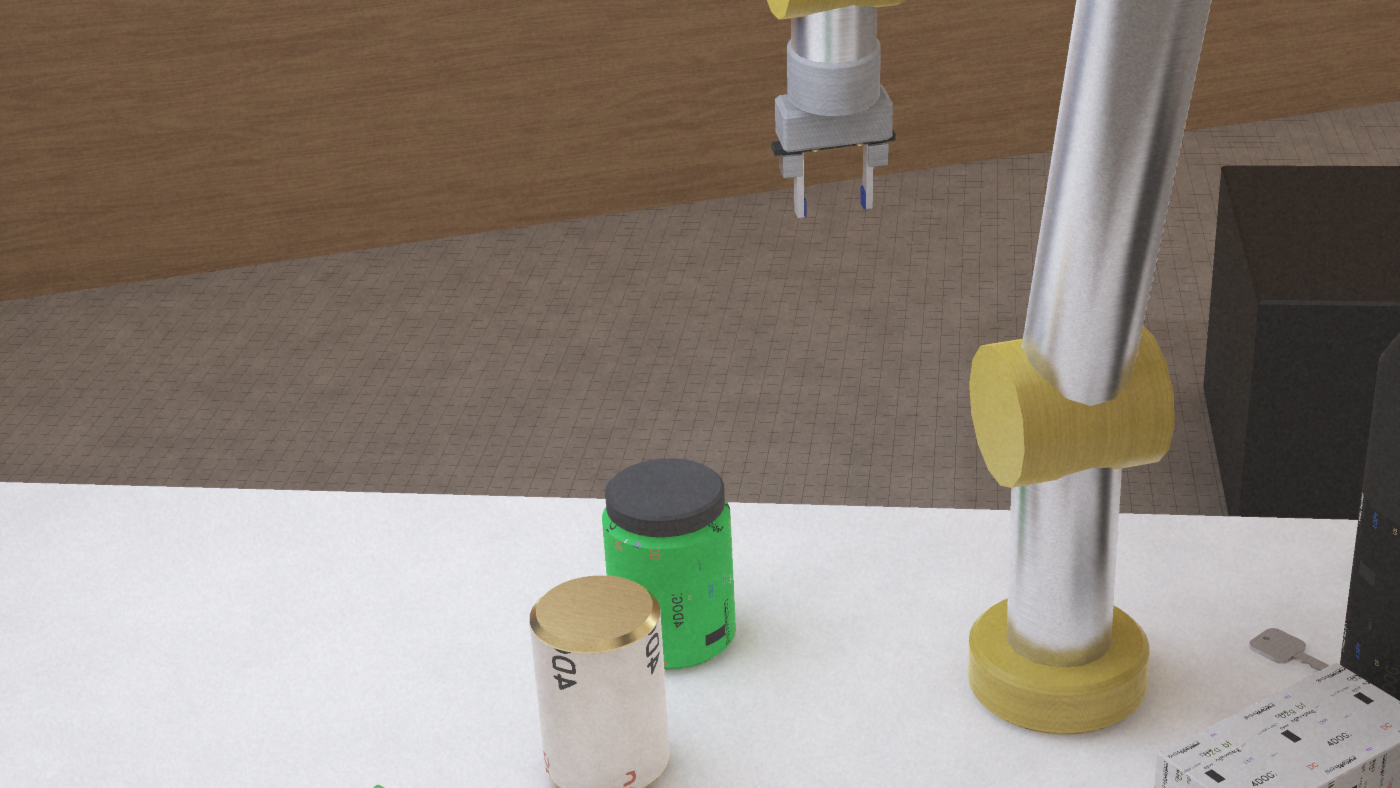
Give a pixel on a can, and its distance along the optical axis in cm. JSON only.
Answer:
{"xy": [600, 683], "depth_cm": 109.0}

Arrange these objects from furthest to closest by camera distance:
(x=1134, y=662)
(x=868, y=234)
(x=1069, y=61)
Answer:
(x=868, y=234)
(x=1134, y=662)
(x=1069, y=61)

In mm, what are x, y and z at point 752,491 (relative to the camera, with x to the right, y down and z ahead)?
(69, 129, 2608)

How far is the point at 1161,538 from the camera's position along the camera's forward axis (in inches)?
53.08

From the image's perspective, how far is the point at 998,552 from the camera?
4.404ft

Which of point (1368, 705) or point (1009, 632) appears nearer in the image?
point (1368, 705)

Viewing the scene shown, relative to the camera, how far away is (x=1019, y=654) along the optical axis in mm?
1179

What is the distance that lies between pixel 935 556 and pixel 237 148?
85.69 inches

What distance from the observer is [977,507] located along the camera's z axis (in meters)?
2.55

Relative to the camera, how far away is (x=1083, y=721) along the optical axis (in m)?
1.16

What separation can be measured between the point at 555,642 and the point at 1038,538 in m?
0.28

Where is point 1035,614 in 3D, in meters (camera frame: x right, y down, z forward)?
(0.196, 0.129, 1.155)

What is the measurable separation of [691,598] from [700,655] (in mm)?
44

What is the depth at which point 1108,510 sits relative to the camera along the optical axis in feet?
3.69

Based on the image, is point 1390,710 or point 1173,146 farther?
point 1390,710

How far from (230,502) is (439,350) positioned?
5.184 feet

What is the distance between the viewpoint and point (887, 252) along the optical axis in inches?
128.61

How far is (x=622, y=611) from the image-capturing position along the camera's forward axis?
1.11m
